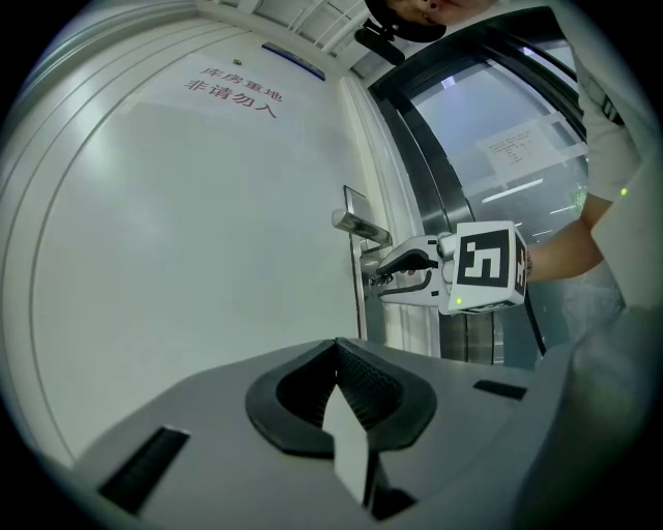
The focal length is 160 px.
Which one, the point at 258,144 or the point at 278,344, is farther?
the point at 258,144

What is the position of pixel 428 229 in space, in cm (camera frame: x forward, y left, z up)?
(52.5, -36.0, 13.5)

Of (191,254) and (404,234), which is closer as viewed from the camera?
(191,254)

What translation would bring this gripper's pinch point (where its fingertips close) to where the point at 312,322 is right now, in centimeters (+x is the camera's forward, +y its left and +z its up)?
(8.9, 3.4, -2.2)

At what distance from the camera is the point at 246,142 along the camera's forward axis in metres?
0.18

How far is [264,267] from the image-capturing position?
0.17m

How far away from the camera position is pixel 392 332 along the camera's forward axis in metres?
0.29

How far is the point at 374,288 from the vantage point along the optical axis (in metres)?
0.28

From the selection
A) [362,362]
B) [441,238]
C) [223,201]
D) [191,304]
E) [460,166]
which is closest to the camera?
[362,362]

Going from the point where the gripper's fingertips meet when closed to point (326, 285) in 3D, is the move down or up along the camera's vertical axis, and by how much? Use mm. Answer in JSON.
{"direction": "up", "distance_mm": 24}

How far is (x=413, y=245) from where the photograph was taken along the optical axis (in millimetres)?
216

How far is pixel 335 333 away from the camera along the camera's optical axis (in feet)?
0.71

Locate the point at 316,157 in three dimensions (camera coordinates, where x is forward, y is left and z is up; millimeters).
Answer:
(270, 31, 210)

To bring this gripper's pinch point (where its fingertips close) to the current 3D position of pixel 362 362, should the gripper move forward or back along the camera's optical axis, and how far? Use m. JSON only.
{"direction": "back", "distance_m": 0.031}

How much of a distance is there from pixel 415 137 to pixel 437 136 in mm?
120

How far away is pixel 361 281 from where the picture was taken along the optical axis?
0.871 feet

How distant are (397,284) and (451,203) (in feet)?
1.74

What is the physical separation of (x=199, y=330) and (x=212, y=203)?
0.440 ft

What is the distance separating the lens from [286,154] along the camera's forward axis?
8.81 inches

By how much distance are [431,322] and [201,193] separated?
494 millimetres

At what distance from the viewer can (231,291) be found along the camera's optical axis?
0.14 m

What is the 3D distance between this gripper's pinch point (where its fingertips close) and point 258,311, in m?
0.10

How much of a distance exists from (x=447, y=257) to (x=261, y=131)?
334 millimetres

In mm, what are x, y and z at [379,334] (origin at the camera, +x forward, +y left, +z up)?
(271, -88, -130)

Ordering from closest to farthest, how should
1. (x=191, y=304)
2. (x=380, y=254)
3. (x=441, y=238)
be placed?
(x=191, y=304) → (x=441, y=238) → (x=380, y=254)

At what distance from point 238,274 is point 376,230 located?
0.18 m

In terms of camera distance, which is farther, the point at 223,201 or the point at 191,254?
the point at 223,201
